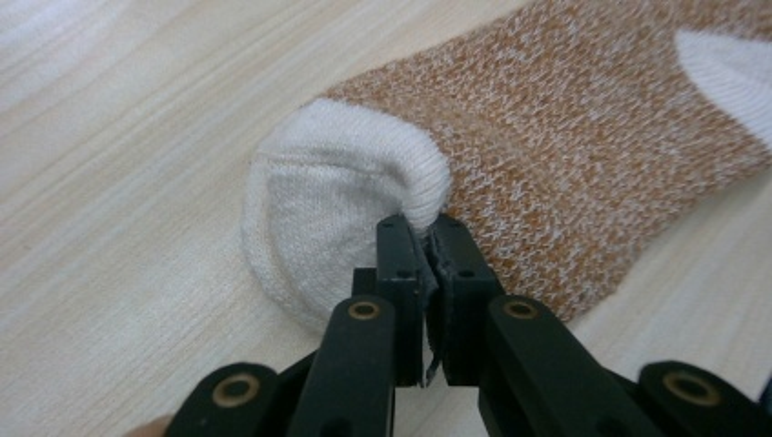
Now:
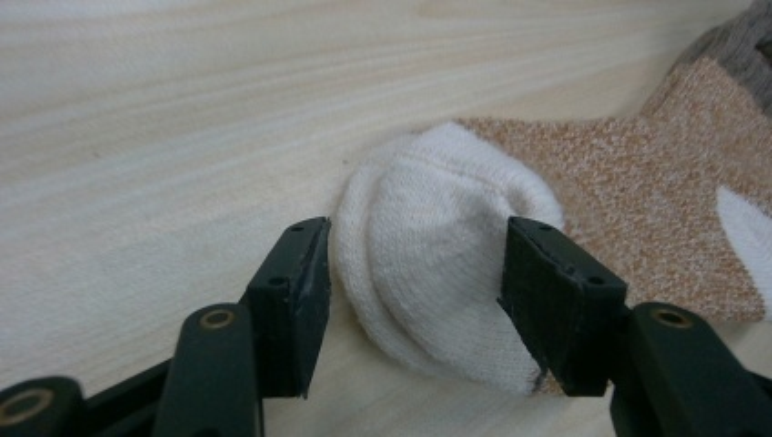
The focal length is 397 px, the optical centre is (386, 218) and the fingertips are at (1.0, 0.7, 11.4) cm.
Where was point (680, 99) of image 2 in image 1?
out of view
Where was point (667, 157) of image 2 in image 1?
[604, 24]
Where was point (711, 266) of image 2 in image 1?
[687, 135]
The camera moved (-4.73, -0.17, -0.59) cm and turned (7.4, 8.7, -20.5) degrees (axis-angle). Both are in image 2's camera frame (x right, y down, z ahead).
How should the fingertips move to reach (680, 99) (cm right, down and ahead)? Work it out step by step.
In image 1: out of view, so can't triangulate
Estimated depth ≈ 20.0 cm
Right of the camera ≈ 15.0 cm
Down from the camera ≈ -6.1 cm
From the fingertips = (right, down, depth) − fingertips = (15.0, -6.1, 20.0) − (1.0, 0.7, 11.4) = (14.0, -6.8, 8.6) cm
Between the fingers? no
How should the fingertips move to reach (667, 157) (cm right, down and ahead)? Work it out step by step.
In image 1: (604, 24)
Lens distortion: small
Corrected for the turn = (604, 24) rotated by (-7.4, -8.7, 20.5) degrees = (564, 162)
Parallax in x = 564 − 667 = -103 px
Pixels from centre = 564 − 386 = 178 px
Depth = (focal length × move right − pixels from centre × move ahead) / parallax = (397 × (-4.73) − 178 × (-0.59)) / (-103) = (-1877.81 − (-105.02)) / (-103) = -1772.79 / (-103) = 17.2 cm
Right of the camera ≈ 12.3 cm
Down from the camera ≈ -2.7 cm
From the fingertips = (right, down, depth) − fingertips = (12.3, -2.7, 17.2) − (1.0, 0.7, 11.4) = (11.3, -3.4, 5.8) cm
Between the fingers? no
